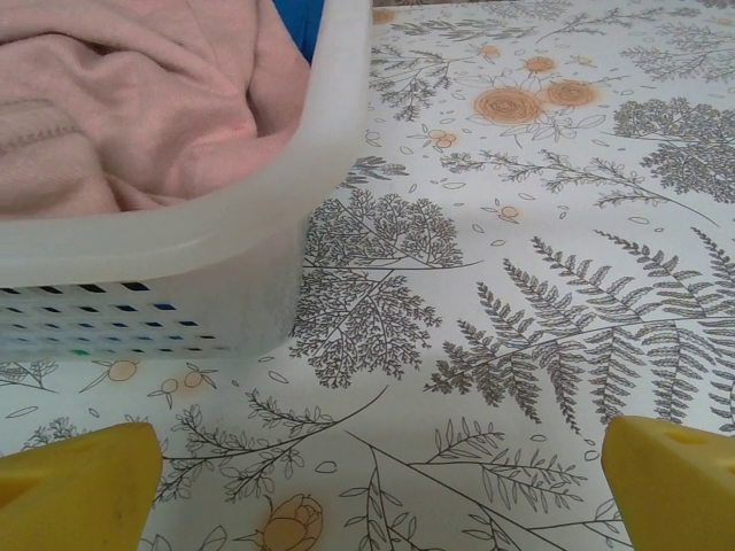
Up or down, going by the wrist camera, to point the end effector at the blue cloth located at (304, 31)?
Up.
Work out how much the end effector should move sideways and vertically to point at the white slotted plastic laundry basket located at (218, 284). No need to be exact.
Left 4 cm, then up 2 cm.
Before grasping the blue cloth, should you move the gripper right?
No.
how far forward along the gripper's axis is the blue cloth relative to the finger tips
No need to be exact.
Roughly 13 cm.
what's the forward distance to the white slotted plastic laundry basket from the fingertips along the tool axis
No need to be exact.
Roughly 3 cm.
